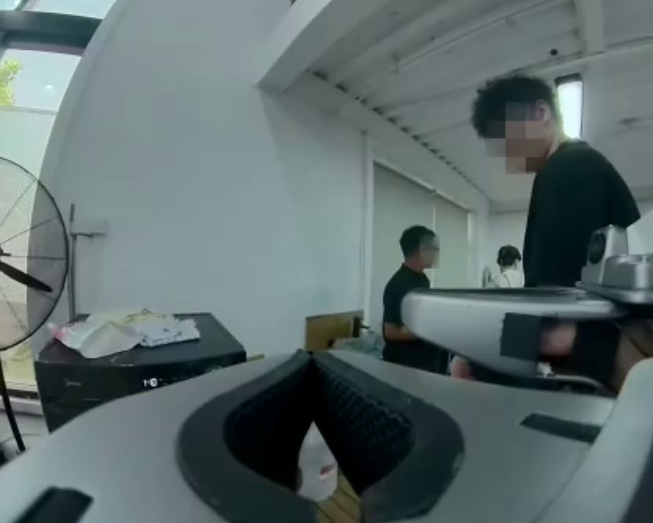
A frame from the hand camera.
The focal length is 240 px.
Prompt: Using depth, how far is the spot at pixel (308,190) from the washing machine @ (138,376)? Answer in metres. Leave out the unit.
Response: 1.52

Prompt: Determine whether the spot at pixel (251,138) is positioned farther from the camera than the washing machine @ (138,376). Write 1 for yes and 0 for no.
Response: 1

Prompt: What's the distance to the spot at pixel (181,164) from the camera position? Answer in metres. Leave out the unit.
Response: 1.10

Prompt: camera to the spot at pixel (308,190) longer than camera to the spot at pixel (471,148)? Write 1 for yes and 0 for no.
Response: 0

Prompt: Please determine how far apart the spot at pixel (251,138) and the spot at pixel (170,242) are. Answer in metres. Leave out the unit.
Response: 0.82

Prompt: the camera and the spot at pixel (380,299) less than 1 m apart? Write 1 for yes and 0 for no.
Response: 0

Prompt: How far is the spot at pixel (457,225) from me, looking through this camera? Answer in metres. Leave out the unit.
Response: 4.24

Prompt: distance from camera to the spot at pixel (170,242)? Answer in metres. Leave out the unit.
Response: 1.10

